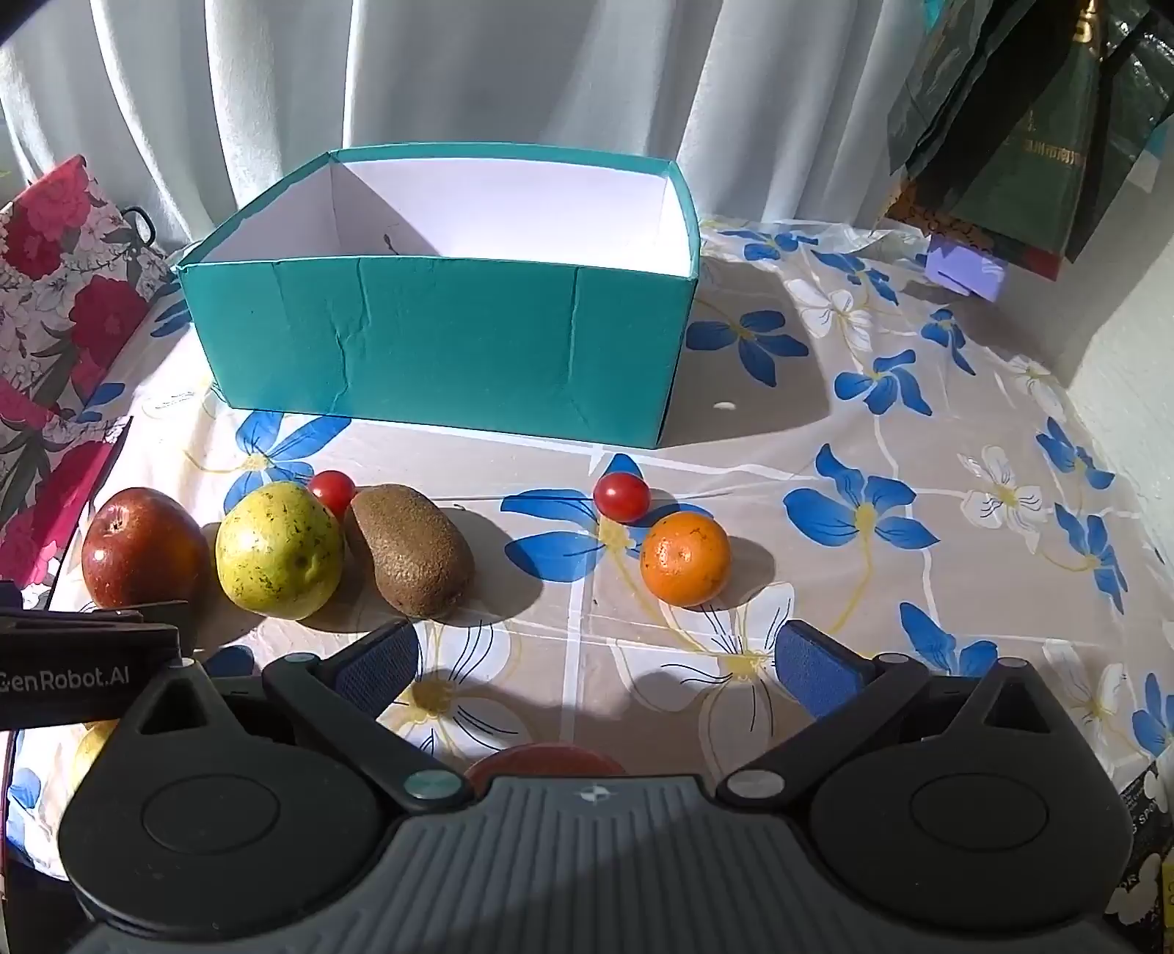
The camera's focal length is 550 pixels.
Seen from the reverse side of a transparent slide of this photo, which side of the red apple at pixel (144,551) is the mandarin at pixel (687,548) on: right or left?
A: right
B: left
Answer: B
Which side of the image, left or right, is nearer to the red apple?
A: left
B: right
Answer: A
